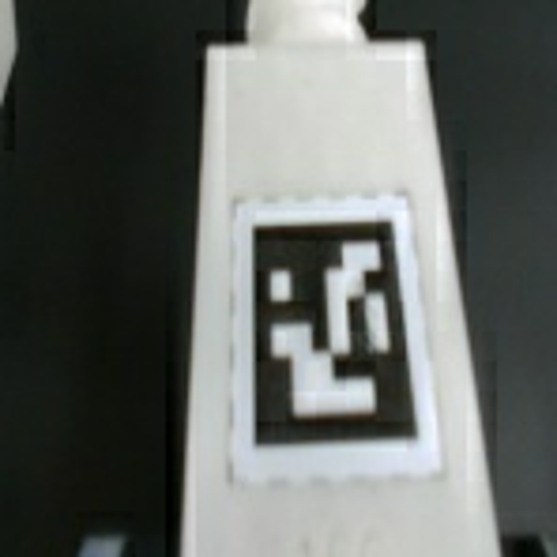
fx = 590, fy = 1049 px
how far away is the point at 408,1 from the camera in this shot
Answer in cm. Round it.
21 cm, roughly.
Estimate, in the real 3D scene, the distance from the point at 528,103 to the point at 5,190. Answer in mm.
My estimate is 169 mm.
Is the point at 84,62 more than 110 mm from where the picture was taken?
yes
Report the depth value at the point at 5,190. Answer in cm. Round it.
Maybe 17 cm.
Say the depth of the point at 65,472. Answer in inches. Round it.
Roughly 6 in from the viewpoint.
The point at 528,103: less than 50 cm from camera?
yes
